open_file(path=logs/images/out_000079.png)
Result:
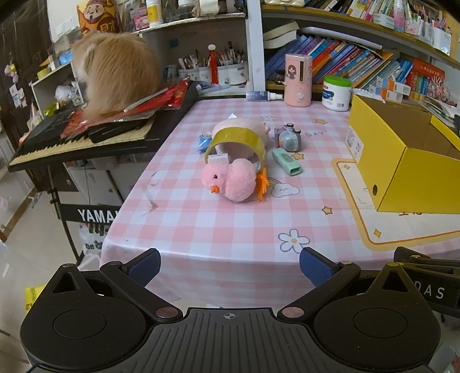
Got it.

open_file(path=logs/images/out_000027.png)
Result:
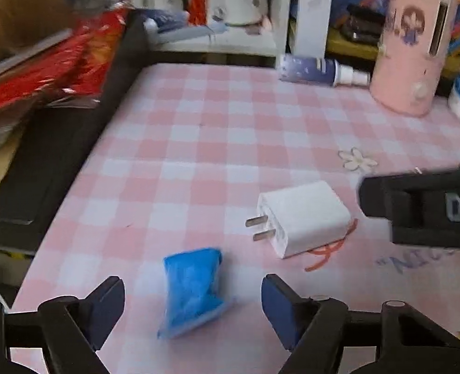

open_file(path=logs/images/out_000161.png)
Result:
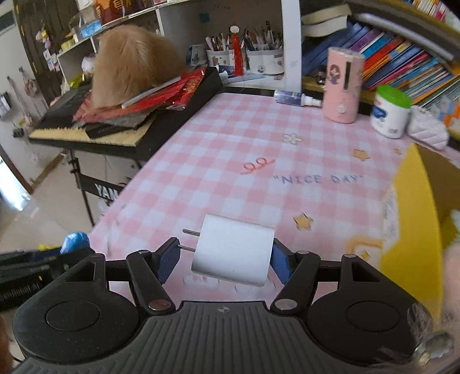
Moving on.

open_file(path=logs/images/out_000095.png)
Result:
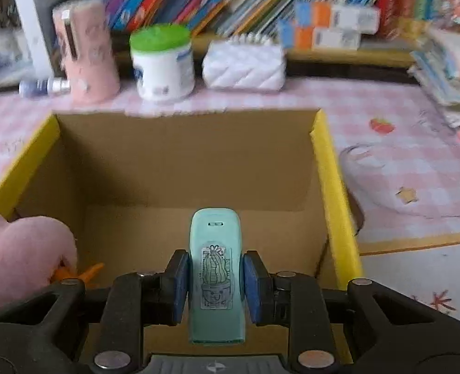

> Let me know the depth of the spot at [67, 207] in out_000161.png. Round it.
It's roughly 150cm from the lens.
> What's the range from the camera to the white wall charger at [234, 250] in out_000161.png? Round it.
Around 12cm.
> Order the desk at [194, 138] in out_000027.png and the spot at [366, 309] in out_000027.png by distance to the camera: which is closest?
The spot at [366, 309] in out_000027.png is the nearer one.
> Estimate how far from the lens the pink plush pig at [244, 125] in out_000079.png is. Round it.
About 35cm from the camera.
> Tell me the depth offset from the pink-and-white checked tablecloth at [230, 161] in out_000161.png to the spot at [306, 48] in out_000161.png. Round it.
The gap is 9cm.
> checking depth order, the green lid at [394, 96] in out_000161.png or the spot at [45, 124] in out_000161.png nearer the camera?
The green lid at [394, 96] in out_000161.png, I think.
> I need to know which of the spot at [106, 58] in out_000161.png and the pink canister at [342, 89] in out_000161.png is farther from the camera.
The spot at [106, 58] in out_000161.png is more distant.
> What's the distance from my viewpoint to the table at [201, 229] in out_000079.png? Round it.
It's roughly 29cm from the lens.
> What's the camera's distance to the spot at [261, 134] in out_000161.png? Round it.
I'd say 42cm.
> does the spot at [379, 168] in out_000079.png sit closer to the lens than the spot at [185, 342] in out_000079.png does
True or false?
false
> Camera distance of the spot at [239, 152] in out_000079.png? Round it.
Around 35cm.
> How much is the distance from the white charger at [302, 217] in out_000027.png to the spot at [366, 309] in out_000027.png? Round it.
I'd say 7cm.
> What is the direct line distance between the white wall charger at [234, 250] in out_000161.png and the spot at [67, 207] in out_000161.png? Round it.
That's roughly 191cm.
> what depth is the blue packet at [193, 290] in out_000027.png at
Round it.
Looks like 18cm.
